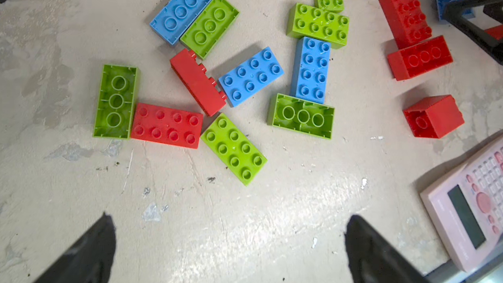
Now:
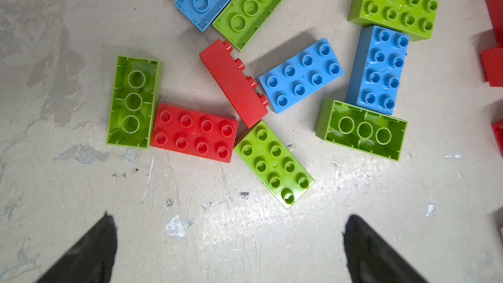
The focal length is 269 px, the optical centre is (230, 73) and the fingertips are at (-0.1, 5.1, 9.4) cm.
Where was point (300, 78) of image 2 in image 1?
[251, 77]
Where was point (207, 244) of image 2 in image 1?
[180, 226]
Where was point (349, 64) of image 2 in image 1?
[289, 68]
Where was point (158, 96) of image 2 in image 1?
[137, 97]
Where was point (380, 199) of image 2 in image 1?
[323, 176]
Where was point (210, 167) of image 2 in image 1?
[181, 157]
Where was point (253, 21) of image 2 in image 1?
[212, 36]
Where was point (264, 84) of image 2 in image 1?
[222, 83]
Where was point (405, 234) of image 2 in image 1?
[347, 205]
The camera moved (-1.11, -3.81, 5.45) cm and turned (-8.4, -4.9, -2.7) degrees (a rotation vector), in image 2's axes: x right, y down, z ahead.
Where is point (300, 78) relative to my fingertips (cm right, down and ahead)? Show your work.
Same point in image 1: (251, 77)
Lens distortion: small
Without the rotation = (251, 77) rotated by (8.4, 4.9, 2.7) degrees = (275, 39)
Disparity in y = 39 − 78 = -39 px
Pixels from centre = 39 − 73 = -34 px
Depth = (focal length × move down − pixels from centre × move ahead) ÷ disparity = (269 × (-3.81) − (-34) × 5.45) ÷ (-39) = (-1024.89 − (-185.3)) ÷ (-39) = -839.59 ÷ (-39) = 21.5 cm
Right of the camera = (x − centre x) × depth ÷ focal length = (300 − 230) × 21.5 ÷ 269 = 5.6 cm
Down from the camera = (y − centre y) × depth ÷ focal length = (78 − 73) × 21.5 ÷ 269 = 0.4 cm
Offset = (right, down, depth) − fingertips = (5.6, 0.4, 21.5) − (-0.1, 5.1, 9.4) = (5.7, -4.7, 12.1) cm
Between the fingers? no
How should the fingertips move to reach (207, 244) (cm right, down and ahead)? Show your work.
Same point in image 1: (180, 226)
Lens distortion: small
Without the rotation = (180, 226) rotated by (8.4, 4.9, 2.7) degrees = (200, 174)
Disparity in y = 174 − 244 = -70 px
Pixels from centre = 174 − 73 = 101 px
Depth = (focal length × move down − pixels from centre × move ahead) ÷ disparity = (269 × (-3.81) − 101 × 5.45) ÷ (-70) = (-1024.89 − 550.45) ÷ (-70) = -1575.34 ÷ (-70) = 22.5 cm
Right of the camera ≈ -1.9 cm
Down from the camera ≈ 13.4 cm
Offset = (right, down, depth) − fingertips = (-1.9, 13.4, 22.5) − (-0.1, 5.1, 9.4) = (-1.8, 8.3, 13.1) cm
Between the fingers? no
